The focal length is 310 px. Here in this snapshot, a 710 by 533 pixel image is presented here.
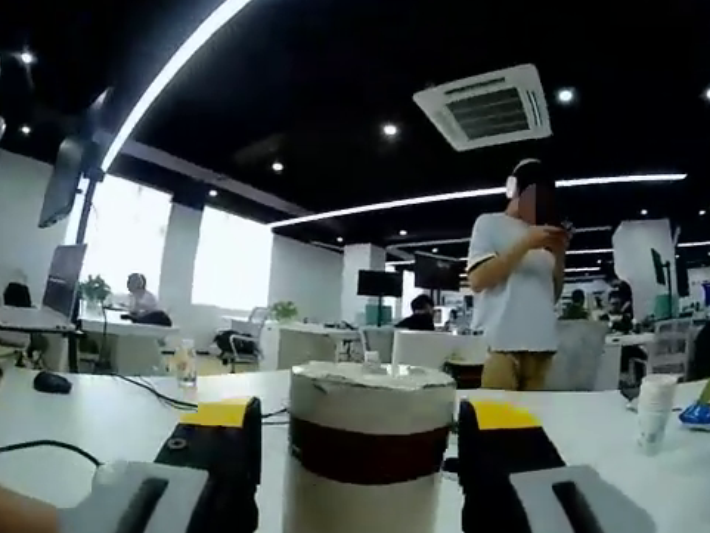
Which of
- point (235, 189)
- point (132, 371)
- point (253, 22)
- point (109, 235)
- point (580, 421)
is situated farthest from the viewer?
point (235, 189)

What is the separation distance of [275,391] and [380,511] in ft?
2.721

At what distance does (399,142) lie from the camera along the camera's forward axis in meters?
3.295

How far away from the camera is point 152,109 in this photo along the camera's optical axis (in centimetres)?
259.5

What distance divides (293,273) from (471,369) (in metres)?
5.537

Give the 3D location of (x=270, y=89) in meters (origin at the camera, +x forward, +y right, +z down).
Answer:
(2.530, -0.801, -1.677)

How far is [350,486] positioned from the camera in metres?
0.077

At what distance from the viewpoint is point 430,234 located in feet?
19.305

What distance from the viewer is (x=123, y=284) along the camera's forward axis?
3384mm

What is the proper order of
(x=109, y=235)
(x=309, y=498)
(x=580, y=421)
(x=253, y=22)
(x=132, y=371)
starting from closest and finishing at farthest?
(x=309, y=498)
(x=580, y=421)
(x=253, y=22)
(x=132, y=371)
(x=109, y=235)

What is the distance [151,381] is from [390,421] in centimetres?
85.6

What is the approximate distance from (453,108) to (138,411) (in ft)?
8.569

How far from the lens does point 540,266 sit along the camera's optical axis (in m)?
1.214

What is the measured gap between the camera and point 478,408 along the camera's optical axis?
9.3 cm

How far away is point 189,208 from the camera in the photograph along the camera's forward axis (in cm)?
447.2

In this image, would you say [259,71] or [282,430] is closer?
[282,430]

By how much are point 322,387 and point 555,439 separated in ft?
2.042

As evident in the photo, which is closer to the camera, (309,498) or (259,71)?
(309,498)

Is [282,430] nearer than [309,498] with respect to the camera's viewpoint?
No

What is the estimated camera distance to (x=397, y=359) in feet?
2.042

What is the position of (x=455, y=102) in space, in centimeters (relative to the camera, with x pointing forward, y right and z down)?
(208.8, 78.0, -127.1)

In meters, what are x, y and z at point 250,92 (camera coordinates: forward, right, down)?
(2.546, -1.017, -1.680)

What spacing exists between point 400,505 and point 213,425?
2.55 inches
